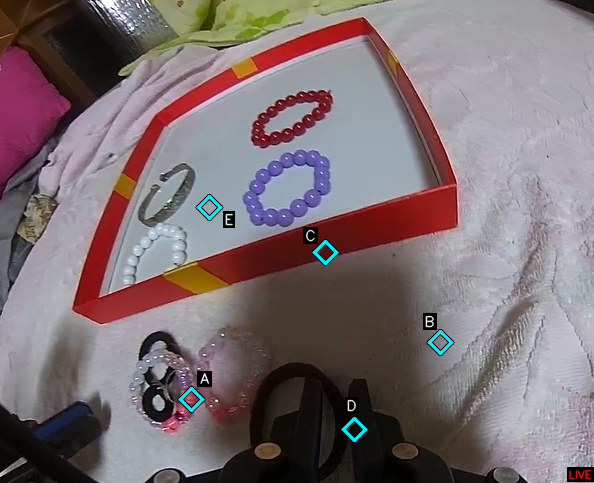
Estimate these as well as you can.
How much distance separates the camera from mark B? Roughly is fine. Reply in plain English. The photo places mark B at a depth of 12 cm.
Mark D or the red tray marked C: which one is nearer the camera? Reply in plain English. In the depth comparison of mark D and the red tray marked C, the closer one is mark D.
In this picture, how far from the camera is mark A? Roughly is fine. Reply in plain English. The distance from the camera to mark A is 15 cm.
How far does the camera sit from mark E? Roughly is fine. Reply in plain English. The distance between the lens and mark E is 23 cm.
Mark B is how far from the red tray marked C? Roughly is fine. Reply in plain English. Measured point to point, the red tray marked C and mark B are 7 cm apart.
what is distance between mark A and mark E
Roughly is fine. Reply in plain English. Taking depth into account, mark A and mark E are 13 cm apart.
